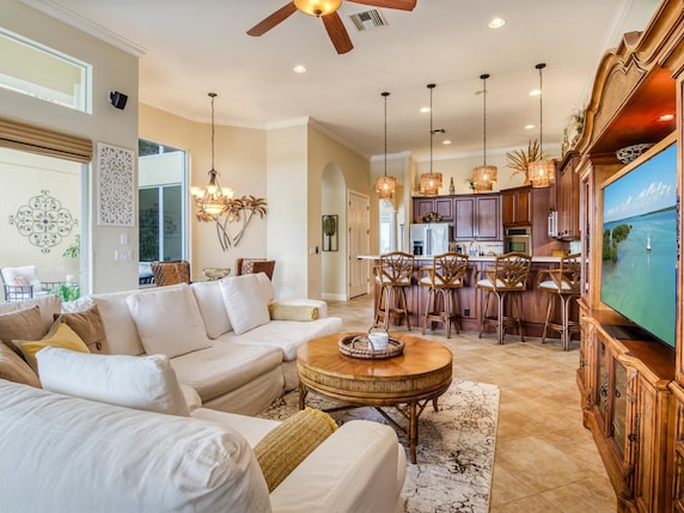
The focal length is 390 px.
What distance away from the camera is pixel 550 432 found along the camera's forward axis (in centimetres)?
250

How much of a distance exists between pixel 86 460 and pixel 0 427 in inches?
10.8

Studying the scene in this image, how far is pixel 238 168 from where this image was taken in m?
6.69

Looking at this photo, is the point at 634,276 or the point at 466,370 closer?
the point at 634,276

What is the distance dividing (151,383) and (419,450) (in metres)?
1.80

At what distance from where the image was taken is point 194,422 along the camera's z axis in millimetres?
726

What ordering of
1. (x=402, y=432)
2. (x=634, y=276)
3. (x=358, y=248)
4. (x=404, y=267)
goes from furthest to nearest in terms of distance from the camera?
(x=358, y=248) > (x=404, y=267) > (x=402, y=432) > (x=634, y=276)

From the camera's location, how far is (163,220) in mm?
6171

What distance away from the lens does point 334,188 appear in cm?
820

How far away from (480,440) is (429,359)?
23.6 inches

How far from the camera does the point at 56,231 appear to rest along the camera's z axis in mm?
3653

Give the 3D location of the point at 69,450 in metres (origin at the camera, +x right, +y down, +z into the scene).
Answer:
(-0.50, 0.35, 0.70)

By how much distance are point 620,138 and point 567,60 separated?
2.89 m

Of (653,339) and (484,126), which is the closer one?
(653,339)

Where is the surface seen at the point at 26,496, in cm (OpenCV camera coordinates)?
(-59, 45, 72)

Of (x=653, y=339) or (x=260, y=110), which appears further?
(x=260, y=110)

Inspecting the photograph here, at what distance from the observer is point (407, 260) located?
17.2ft

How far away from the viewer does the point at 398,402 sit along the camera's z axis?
2.01 metres

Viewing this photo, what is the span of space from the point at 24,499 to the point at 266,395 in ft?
6.82

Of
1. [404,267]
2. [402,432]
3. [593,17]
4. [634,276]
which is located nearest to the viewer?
[634,276]

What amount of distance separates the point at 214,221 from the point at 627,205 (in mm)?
5828

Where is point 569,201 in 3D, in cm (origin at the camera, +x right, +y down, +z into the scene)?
(317, -77, 544)

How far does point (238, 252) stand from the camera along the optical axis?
6728mm
